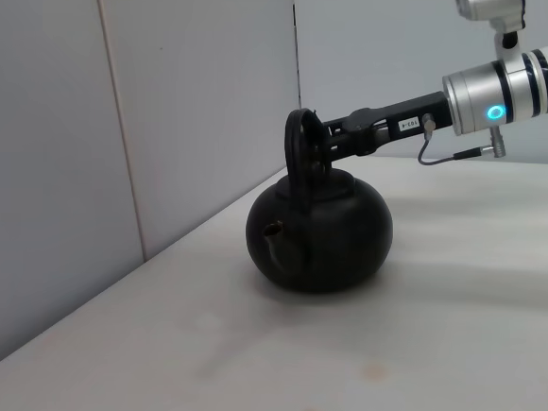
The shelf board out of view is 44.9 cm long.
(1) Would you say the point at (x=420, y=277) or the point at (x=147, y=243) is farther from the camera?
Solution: The point at (x=147, y=243) lies farther out.
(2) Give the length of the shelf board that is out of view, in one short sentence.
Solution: The shelf board is 44.9 cm long.
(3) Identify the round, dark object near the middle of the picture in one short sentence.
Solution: It is a black teapot.
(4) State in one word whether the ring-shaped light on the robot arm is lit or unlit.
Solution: Lit
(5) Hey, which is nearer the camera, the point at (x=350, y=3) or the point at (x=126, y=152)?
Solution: The point at (x=126, y=152) is closest.
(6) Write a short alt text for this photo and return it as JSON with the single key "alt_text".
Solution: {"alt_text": "A robot arm's gripper at the handle of a round black teapot on a white surface beside pale wall panels."}
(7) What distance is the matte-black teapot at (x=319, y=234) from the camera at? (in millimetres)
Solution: About 466 millimeters.
